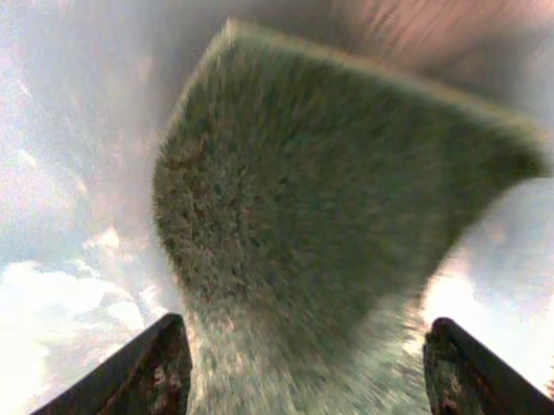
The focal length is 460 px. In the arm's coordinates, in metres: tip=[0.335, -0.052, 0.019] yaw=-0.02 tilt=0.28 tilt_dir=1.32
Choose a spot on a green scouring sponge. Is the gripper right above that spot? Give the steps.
Green scouring sponge: at (334, 164)
Where the gripper would land: (299, 306)
Offset right in the picture ≈ 0.007 m
Offset up in the picture ≈ 0.034 m
Picture right, in the arm's axes = (cos(yaw), sin(yaw)) = (cos(-0.02), sin(-0.02)) = (1.000, -0.020)
Picture up, in the arm's axes = (-sin(yaw), cos(yaw)) = (0.020, 1.000)
Move = offset right × picture right + offset up × picture up = 0.007 × (1.000, -0.020) + 0.034 × (0.020, 1.000) = (0.008, 0.034) m
Goal = tip + move = (0.335, -0.052) + (0.008, 0.034) = (0.343, -0.018) m
Length of the move = √(0.008² + 0.034²) = 0.035 m
Lined up (within 0.02 m)? 0.035 ≥ 0.02, so no
